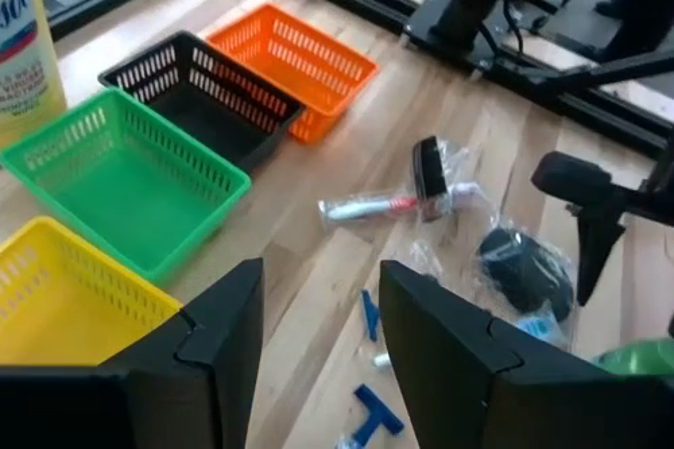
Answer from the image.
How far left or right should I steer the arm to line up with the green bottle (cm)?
Right by 23.4cm

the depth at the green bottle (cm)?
28.9cm

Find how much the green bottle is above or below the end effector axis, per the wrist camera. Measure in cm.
Down by 13.5cm

